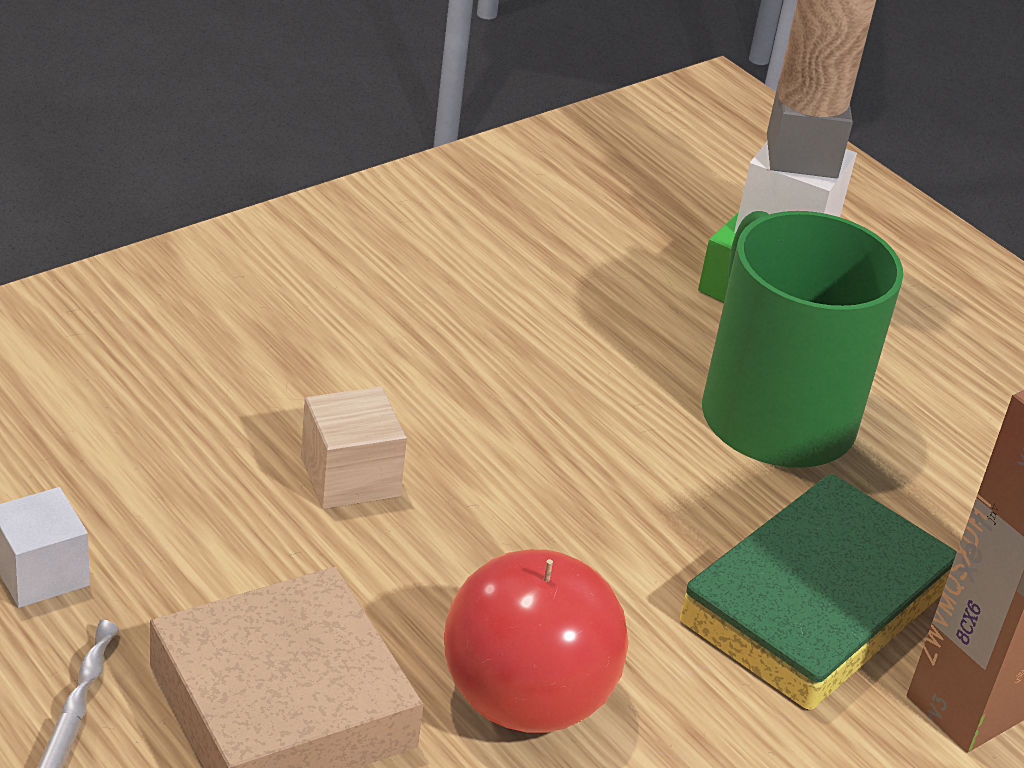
Guess how far the spot at (62, 390) is from the lens. Reply in plain English. -> The camera is 96.8 cm from the spot at (62, 390).
Guess how far the cube at (42, 547) is from the lens. Reply in plain English. -> The camera is 84.1 cm from the cube at (42, 547).
Guess how far the box at (285, 679) is from the lens. Reply in plain English. -> The camera is 80.4 cm from the box at (285, 679).
Guess how far the block at (353, 447) is from the lens. Reply in plain English. -> The camera is 90.5 cm from the block at (353, 447).
Guess how far the sponge at (818, 589) is from the lens. Reply in plain English. -> The camera is 88.5 cm from the sponge at (818, 589).
